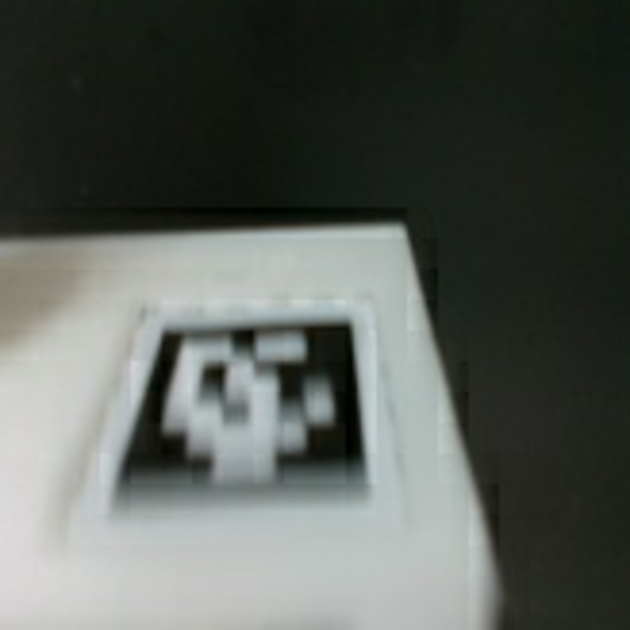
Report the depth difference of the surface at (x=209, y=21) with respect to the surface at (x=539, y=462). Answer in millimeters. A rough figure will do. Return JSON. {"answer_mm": -21}
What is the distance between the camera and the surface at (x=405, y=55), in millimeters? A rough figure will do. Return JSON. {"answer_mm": 123}
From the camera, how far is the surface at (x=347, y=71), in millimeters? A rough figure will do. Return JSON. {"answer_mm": 124}
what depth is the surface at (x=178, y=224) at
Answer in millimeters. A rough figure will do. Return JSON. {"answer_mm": 131}
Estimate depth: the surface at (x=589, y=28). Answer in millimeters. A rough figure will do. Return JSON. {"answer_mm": 122}
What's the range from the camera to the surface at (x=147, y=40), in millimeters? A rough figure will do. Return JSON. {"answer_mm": 122}
